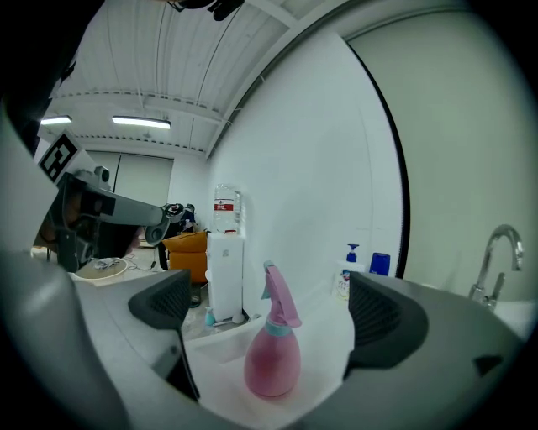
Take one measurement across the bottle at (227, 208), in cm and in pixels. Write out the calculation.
Actual span ≈ 22.6 cm
Edge pixels: (213, 208), (239, 209)
Span in the image = √((239 − 213)² + (209 − 208)²) = 26 px
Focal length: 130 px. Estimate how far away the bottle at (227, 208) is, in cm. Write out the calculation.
Distance from the camera = focal length × actual span / span in the image = 130 × 22.6 / 26 = 113.0 cm
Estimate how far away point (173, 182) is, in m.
3.080
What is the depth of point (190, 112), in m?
1.594
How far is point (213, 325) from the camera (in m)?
0.829
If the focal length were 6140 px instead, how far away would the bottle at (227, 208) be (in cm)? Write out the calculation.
Distance from the camera = focal length × actual span / span in the image = 6140 × 22.6 / 26 = 5337.1 cm
